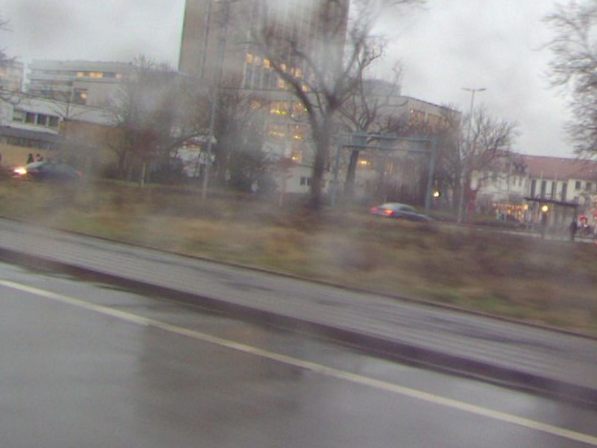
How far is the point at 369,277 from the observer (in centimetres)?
1598

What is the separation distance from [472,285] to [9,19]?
17.9m

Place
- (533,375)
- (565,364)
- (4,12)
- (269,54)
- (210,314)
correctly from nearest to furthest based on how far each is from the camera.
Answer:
1. (533,375)
2. (565,364)
3. (210,314)
4. (4,12)
5. (269,54)

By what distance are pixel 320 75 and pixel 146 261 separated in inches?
897

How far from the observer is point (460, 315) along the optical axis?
12856mm

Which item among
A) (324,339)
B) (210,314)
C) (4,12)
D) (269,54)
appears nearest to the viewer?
(324,339)

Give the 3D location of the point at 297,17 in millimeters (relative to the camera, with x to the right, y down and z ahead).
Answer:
(66, -8035, 37579)

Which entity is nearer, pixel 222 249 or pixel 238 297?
pixel 238 297

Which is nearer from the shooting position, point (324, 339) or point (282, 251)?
point (324, 339)

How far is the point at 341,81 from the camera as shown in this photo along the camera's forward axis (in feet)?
121

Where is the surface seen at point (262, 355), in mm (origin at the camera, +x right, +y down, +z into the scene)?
(-322, 1249, 9250)

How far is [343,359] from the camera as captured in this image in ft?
31.7

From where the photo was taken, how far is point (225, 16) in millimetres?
37747

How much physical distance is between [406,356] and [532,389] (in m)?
1.61

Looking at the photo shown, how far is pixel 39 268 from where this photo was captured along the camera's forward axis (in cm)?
1490

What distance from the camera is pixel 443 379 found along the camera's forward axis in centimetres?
910

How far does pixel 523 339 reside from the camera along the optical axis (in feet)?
36.6

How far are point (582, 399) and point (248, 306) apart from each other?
4929 millimetres

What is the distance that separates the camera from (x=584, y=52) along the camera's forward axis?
1600 inches

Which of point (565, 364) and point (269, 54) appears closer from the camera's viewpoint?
point (565, 364)

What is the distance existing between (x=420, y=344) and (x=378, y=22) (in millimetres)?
29345

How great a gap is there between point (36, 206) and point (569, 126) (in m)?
34.6

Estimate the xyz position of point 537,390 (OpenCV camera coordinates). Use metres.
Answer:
(2.42, 1.63, 8.98)
